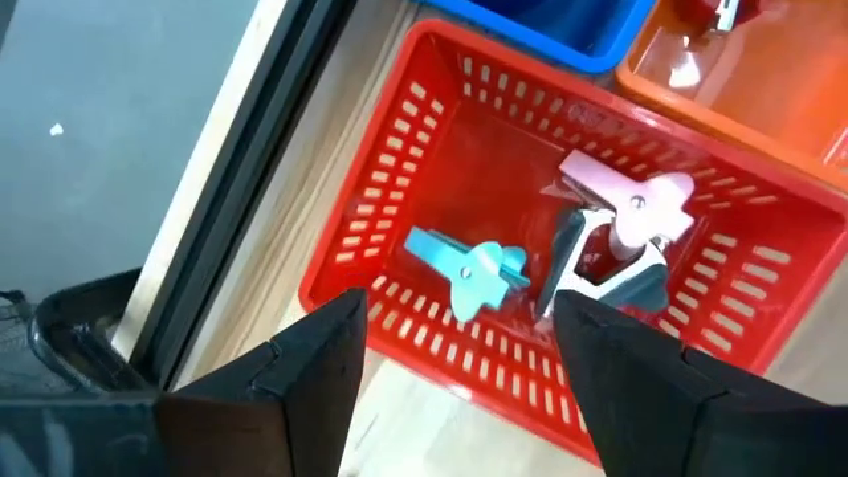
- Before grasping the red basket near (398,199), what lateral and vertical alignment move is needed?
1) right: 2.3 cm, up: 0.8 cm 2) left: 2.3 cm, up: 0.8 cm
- 2
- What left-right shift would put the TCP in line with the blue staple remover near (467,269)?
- right: 0.5 cm
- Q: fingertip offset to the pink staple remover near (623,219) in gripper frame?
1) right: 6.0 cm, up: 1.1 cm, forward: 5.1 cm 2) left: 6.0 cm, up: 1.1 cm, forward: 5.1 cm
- 1
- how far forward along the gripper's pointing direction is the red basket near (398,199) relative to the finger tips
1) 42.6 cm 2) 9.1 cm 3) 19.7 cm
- 2
